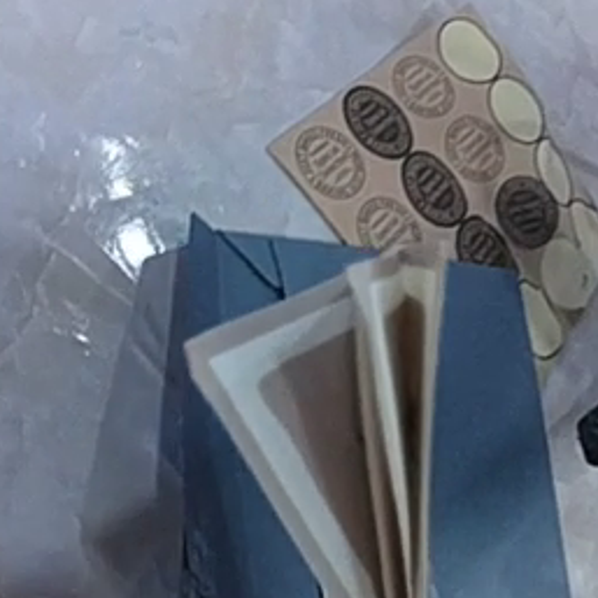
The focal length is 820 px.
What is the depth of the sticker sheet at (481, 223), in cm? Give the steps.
True span ≈ 11.2 cm
Edges: (366, 75), (566, 332)
Apparent span = √((566 − 366)² + (332 − 75)²) = 326 px
Depth = focal length × true span ÷ apparent span = 820 × 11.2 ÷ 326 = 28.2 cm
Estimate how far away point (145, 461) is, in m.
0.179
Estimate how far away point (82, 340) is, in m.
0.176
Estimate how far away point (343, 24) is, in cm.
25.7
